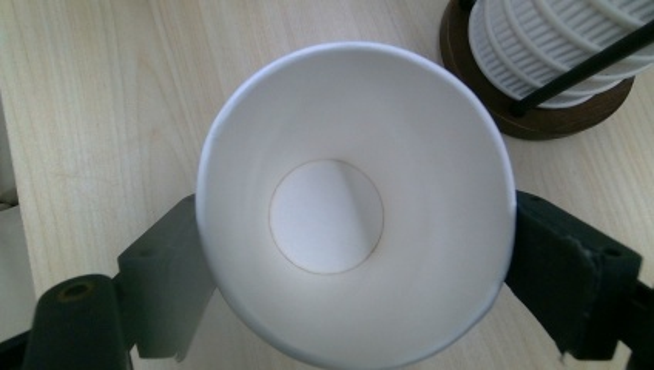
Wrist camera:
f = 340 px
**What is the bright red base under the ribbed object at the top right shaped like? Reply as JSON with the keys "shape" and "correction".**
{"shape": "round", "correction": "The base is dark brown, not bright red."}

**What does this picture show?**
A white cup, seen from above, sits between the dark jaws of a gripper over a pale wood-grain surface, with a white ribbed object on a dark base at the top right.

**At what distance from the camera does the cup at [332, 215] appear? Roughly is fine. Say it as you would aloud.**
one hundred fifty-seven millimetres

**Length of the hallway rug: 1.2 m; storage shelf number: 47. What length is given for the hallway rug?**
The hallway rug is given as 1.2 m long.

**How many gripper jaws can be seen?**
Two jaws.

